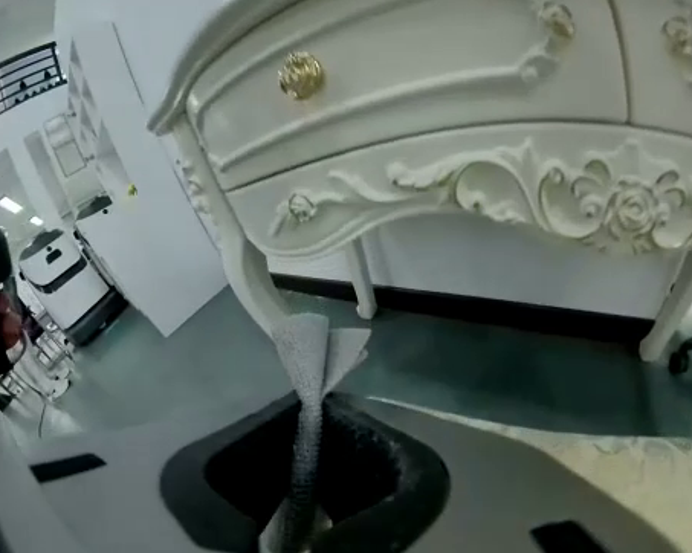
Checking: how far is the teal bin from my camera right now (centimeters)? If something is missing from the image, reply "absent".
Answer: absent
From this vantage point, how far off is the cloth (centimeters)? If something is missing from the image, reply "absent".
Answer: 11.1 centimeters
